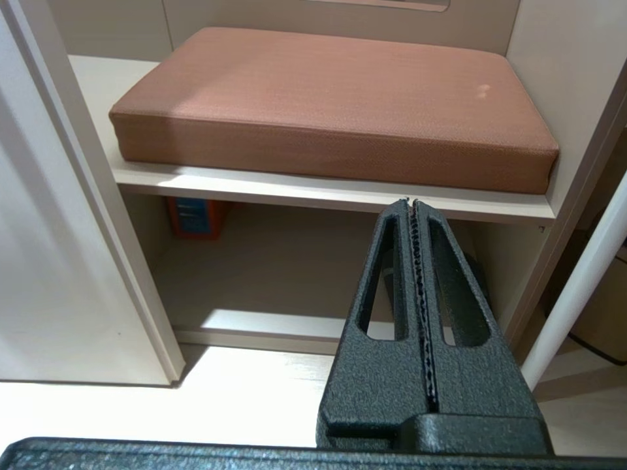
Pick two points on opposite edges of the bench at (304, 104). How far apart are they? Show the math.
Actual size: about 67.6 cm
Endpoints: (130, 90), (545, 124)
Size in the image = sqrt((545 - 130)^2 + (124 - 90)^2) = 416 px
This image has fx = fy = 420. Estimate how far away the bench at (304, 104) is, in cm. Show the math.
Distance from the camera = focal length * actual size / size in the image = 420 * 67.6 / 416 = 68.2 cm
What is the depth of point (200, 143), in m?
0.654
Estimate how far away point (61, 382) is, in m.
0.837
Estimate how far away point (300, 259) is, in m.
1.044
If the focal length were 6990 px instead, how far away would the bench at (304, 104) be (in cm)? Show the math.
Distance from the camera = focal length * actual size / size in the image = 6990 * 67.6 / 416 = 1135.9 cm
